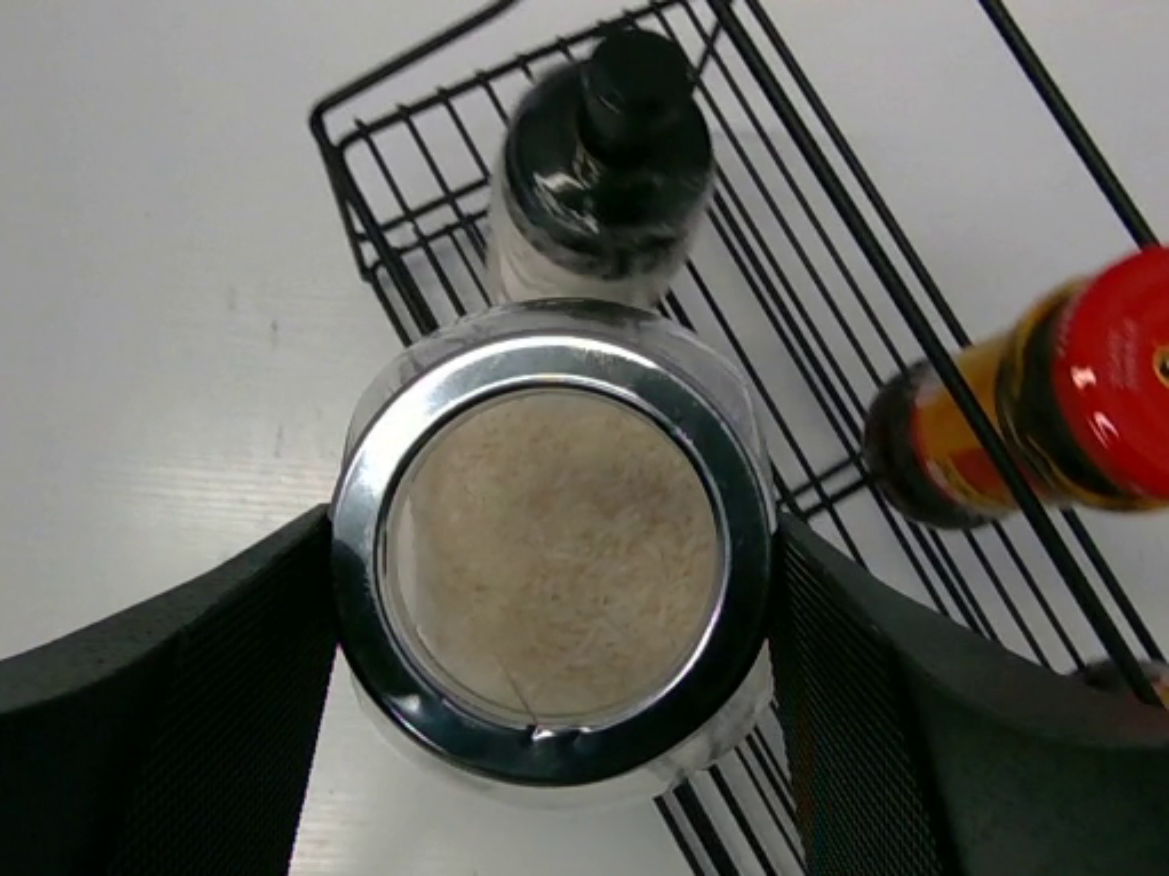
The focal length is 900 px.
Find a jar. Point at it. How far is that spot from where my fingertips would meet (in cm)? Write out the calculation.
Where the fingertips would meet: pixel (553, 524), depth ≈ 14.9 cm
Jar: pixel (543, 669), depth ≈ 13.3 cm
Ahead = object depth − fingertip depth = 13.3 − 14.9 = -1.6 cm
Right of the fingertips ≈ -0.1 cm
Down from the fingertips ≈ 2.0 cm
Straight-line distance = √(ahead² + right² + down²) = √((-1.6)² + (-0.1)² + 2.0²) = 2.6 cm
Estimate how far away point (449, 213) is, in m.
0.49
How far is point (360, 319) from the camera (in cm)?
47.2
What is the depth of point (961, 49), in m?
0.54
